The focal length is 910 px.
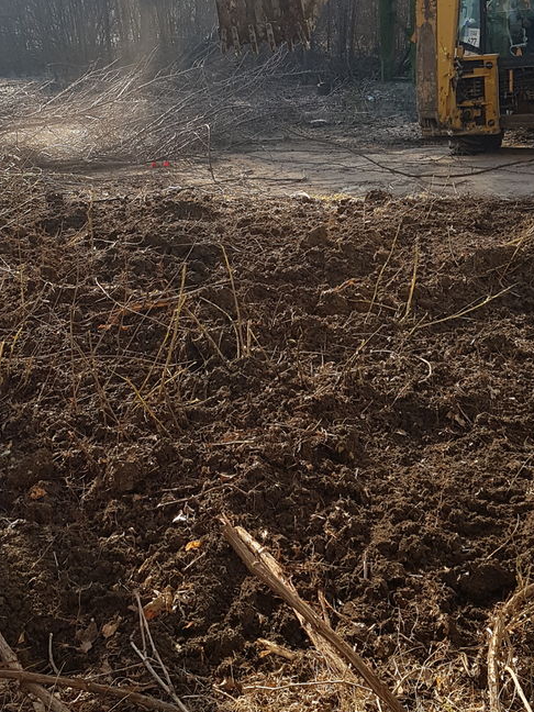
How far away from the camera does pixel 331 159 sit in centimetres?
852

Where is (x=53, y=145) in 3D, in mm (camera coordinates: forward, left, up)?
(9185, 2172, 2145)

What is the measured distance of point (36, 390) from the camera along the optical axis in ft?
11.7

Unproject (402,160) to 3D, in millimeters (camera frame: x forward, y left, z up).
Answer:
(8300, -1275, 1830)

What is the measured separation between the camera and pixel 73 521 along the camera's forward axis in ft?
9.22

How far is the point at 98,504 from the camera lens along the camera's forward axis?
2897 millimetres

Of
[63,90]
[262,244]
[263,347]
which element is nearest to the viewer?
[263,347]

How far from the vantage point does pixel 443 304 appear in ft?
13.5

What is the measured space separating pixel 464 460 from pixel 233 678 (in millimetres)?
1091

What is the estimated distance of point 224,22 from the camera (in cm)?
664

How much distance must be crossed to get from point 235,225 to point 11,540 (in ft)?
9.09

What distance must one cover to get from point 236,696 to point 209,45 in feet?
43.7

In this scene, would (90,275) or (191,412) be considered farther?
(90,275)

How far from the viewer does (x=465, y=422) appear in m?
3.18

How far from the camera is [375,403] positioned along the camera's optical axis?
3317 millimetres

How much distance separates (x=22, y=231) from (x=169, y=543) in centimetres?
289

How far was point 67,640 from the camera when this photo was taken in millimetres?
2413

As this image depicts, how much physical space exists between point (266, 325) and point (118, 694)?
6.49 ft

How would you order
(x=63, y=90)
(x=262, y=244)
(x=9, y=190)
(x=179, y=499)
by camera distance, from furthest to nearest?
(x=63, y=90), (x=9, y=190), (x=262, y=244), (x=179, y=499)

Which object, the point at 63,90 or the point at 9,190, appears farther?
the point at 63,90

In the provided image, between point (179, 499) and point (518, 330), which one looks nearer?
point (179, 499)

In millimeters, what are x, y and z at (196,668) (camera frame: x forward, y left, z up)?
(2283, 161, -727)

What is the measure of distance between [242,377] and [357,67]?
10.5 metres
